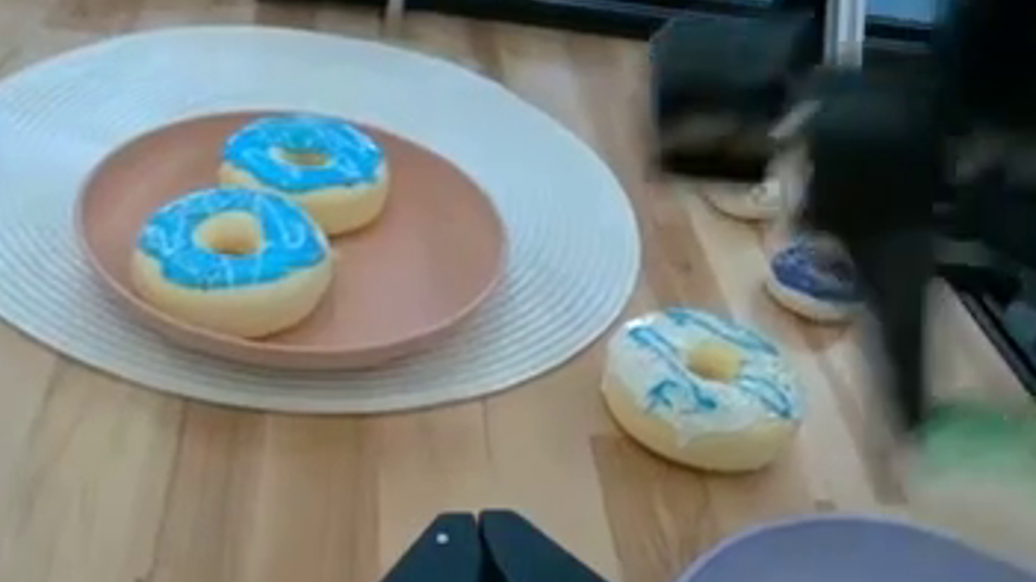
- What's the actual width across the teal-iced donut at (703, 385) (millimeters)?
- 78 millimeters
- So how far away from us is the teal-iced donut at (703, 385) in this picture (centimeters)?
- 38.3 centimeters
